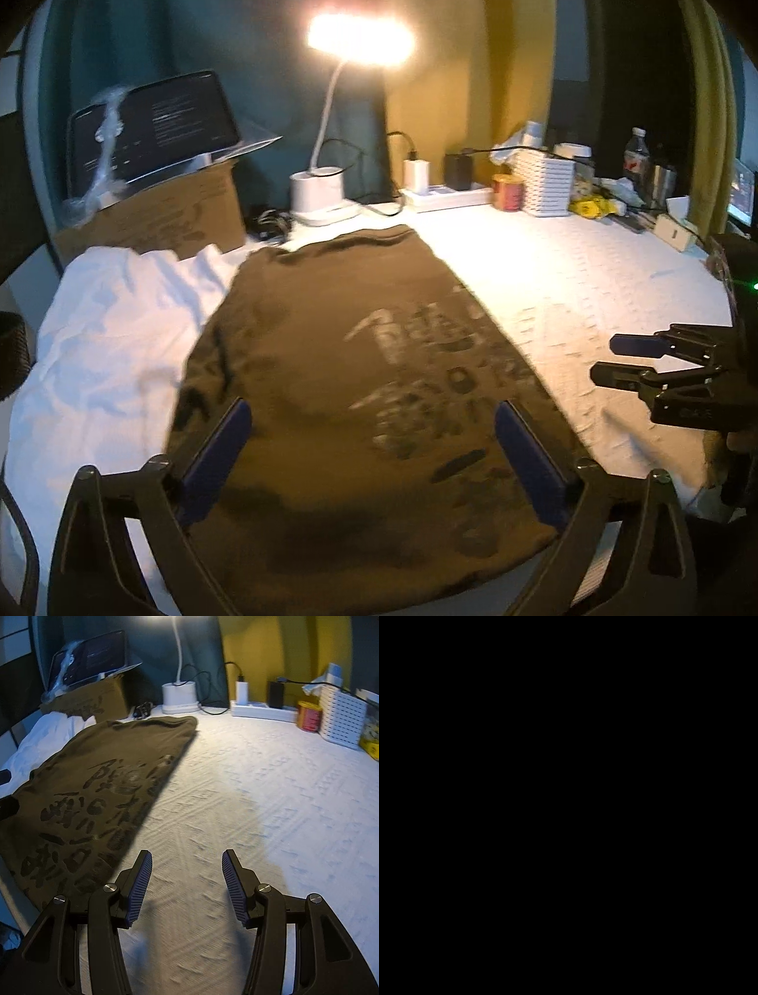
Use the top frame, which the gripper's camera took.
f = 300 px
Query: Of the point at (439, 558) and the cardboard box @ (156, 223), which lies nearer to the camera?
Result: the point at (439, 558)
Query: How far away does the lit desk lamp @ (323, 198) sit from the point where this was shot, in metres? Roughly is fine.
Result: 0.47m
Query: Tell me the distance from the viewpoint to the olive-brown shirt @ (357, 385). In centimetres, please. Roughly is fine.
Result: 20cm
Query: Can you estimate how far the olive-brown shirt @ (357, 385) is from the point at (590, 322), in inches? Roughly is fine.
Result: 10in
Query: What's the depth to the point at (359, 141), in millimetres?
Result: 466mm
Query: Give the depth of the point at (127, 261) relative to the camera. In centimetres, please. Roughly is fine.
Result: 24cm
